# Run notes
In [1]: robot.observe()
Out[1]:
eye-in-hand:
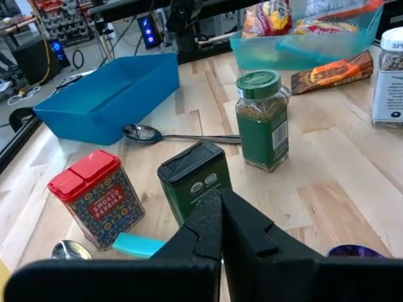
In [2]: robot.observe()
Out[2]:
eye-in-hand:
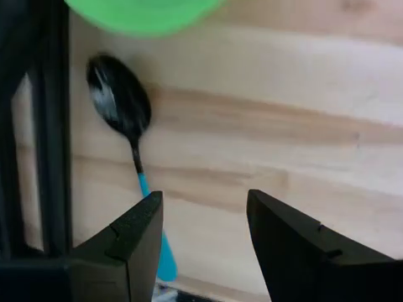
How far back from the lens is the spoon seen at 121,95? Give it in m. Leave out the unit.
0.186

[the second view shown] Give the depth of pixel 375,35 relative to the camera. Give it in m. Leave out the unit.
0.164

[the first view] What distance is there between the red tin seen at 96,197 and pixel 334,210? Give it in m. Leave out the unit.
0.227

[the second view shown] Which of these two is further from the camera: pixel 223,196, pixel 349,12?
pixel 223,196

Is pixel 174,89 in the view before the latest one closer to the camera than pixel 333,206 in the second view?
no

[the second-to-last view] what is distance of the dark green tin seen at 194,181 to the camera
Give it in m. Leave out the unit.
0.230

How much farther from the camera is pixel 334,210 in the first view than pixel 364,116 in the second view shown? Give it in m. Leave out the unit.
0.082

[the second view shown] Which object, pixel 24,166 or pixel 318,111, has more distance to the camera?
pixel 24,166

